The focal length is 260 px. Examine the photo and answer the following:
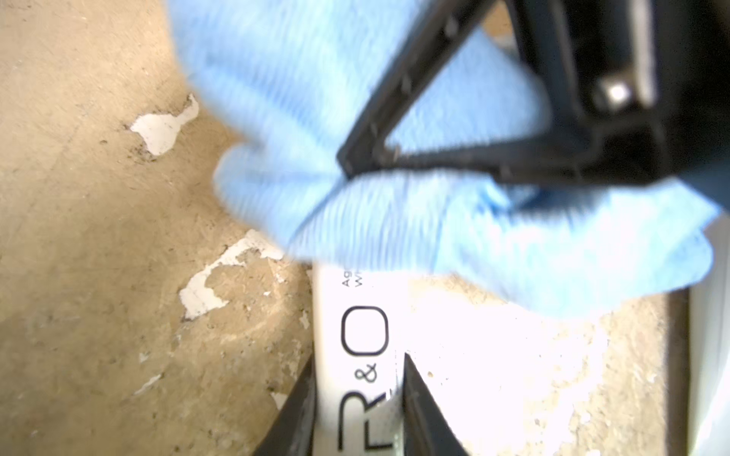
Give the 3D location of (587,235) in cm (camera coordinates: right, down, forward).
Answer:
(5.7, 0.3, 6.4)

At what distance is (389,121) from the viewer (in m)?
0.07

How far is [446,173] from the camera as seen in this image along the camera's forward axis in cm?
7.1

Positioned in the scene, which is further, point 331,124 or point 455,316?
point 455,316

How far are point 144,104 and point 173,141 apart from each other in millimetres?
23

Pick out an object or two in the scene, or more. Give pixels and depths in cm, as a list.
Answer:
- white toothpaste tube (355, 347): 7.6 cm

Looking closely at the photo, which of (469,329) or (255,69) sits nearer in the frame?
(255,69)

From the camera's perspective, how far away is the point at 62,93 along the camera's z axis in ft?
0.38

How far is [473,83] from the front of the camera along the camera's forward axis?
0.07m

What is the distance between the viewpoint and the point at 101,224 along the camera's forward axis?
0.345 ft

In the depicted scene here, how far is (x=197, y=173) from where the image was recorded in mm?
113

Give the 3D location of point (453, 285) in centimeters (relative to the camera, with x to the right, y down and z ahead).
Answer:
(4.0, 2.5, 11.2)

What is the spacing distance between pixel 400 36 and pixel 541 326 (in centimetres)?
12.0

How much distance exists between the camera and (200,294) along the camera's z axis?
103 millimetres

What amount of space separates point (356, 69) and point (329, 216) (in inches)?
1.46

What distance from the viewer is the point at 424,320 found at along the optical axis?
0.353 ft

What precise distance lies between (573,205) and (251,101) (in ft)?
0.28
